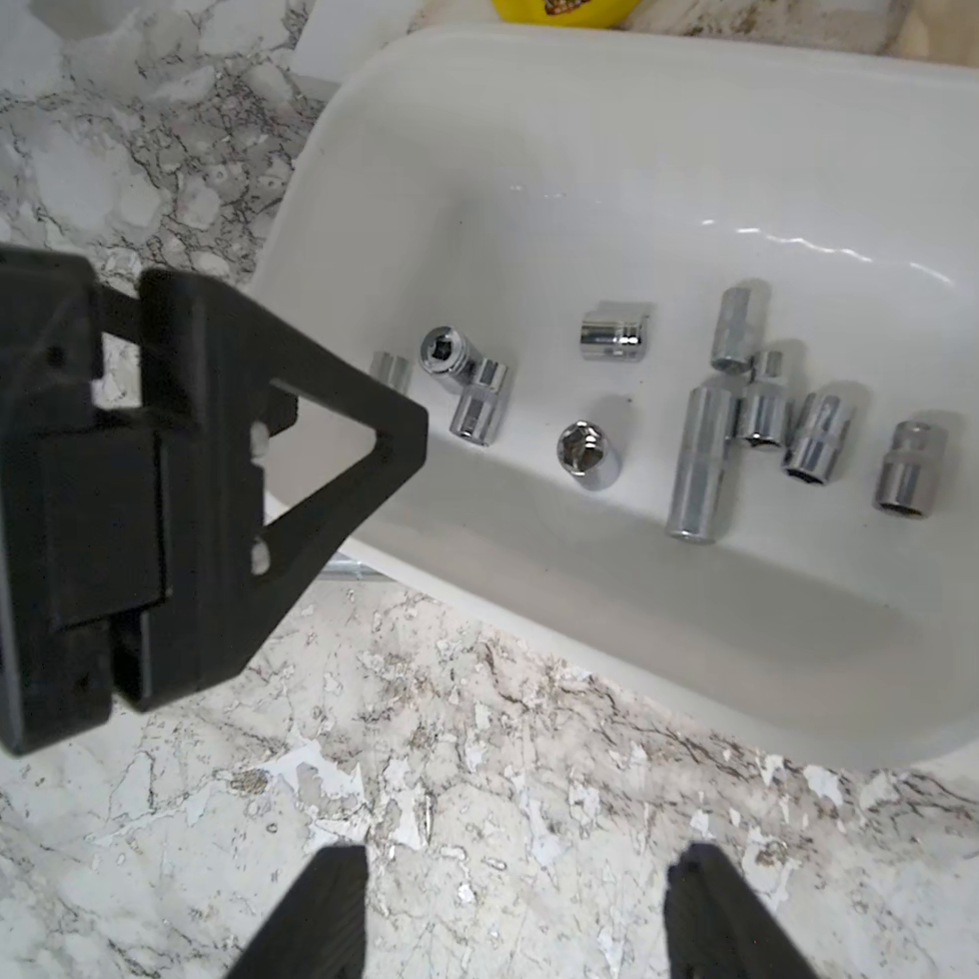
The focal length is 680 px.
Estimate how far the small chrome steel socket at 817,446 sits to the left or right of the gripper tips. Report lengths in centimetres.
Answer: 9.9 cm right
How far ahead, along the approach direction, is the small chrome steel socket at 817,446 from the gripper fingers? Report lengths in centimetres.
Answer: 13.5 cm
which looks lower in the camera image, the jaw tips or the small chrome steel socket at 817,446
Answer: the jaw tips
